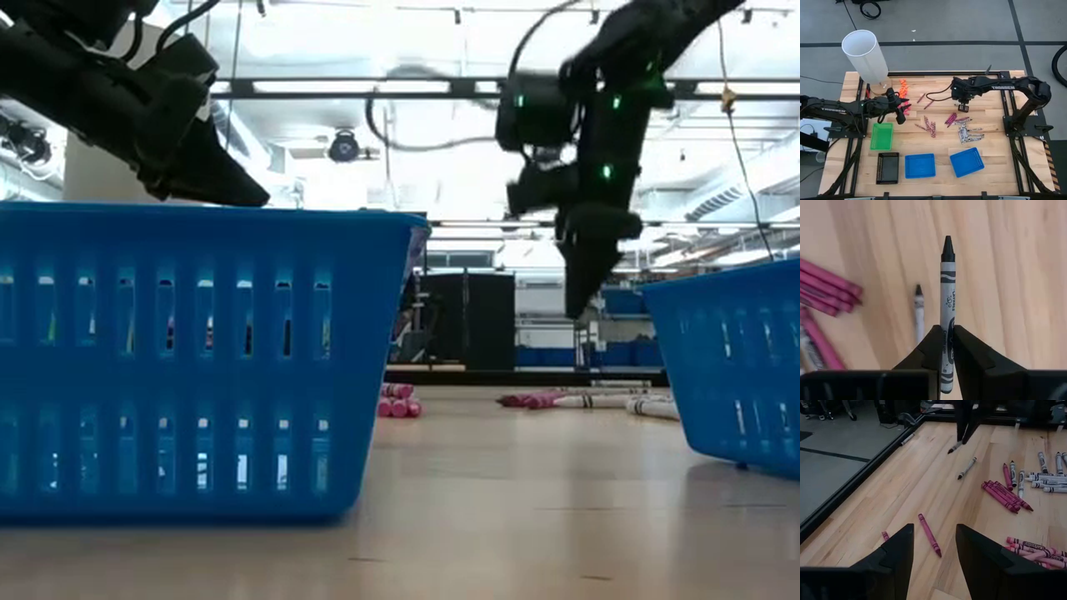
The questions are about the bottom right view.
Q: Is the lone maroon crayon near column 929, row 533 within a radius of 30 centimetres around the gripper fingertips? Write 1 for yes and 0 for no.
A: 1
